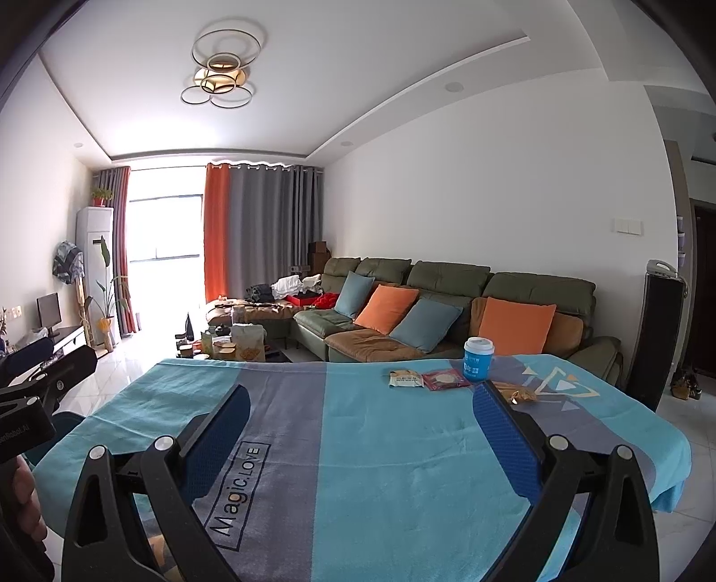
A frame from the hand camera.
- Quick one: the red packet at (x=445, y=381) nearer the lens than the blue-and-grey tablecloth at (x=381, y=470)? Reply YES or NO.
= NO
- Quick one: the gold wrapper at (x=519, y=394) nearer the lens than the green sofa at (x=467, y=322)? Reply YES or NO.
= YES
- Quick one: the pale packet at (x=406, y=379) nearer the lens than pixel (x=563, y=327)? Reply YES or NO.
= YES
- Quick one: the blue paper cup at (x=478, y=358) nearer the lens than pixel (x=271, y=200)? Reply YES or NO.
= YES
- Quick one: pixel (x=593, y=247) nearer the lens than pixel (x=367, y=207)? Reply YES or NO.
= YES
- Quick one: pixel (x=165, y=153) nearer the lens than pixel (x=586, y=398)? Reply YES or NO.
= NO
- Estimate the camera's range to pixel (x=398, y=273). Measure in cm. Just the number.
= 231
